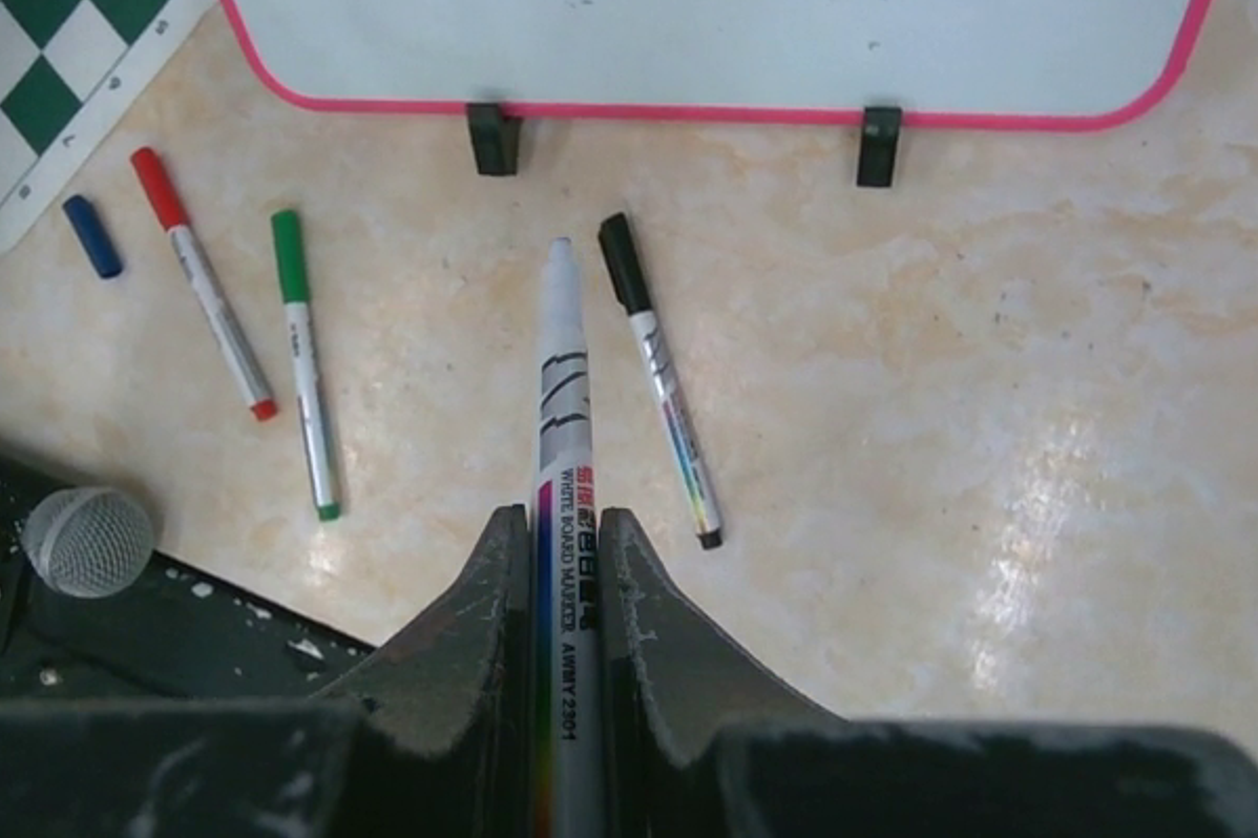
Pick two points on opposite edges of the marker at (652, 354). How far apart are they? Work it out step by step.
True span ≈ 14.0 cm
Edge pixels: (609, 219), (714, 547)
Span in the image = √((714 − 609)² + (547 − 219)²) = 344 px
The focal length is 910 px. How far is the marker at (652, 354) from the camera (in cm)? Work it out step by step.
Distance from the camera = focal length × true span ÷ span in the image = 910 × 14.0 ÷ 344 = 37.0 cm
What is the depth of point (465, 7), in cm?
33.7
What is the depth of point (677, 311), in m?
0.377
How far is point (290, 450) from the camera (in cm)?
42.5
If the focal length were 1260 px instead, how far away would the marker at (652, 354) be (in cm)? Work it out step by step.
Distance from the camera = focal length × true span ÷ span in the image = 1260 × 14.0 ÷ 344 = 51.3 cm
